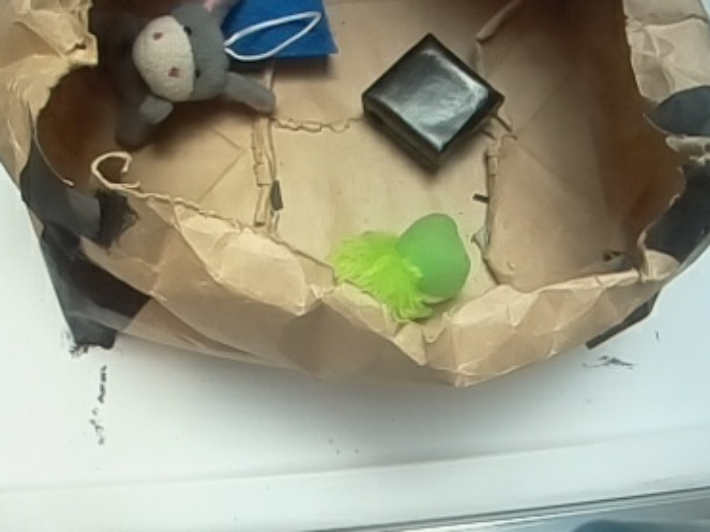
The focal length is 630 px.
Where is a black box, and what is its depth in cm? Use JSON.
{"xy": [431, 100], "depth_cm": 27.7}
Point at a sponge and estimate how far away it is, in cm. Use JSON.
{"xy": [276, 18], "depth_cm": 27.7}
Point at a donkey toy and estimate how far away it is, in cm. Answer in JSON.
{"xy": [177, 60], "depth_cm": 25.7}
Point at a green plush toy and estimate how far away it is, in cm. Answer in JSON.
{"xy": [412, 263], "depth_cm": 26.5}
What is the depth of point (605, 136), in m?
0.292
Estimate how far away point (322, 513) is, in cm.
28.1
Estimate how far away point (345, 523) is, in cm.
28.1
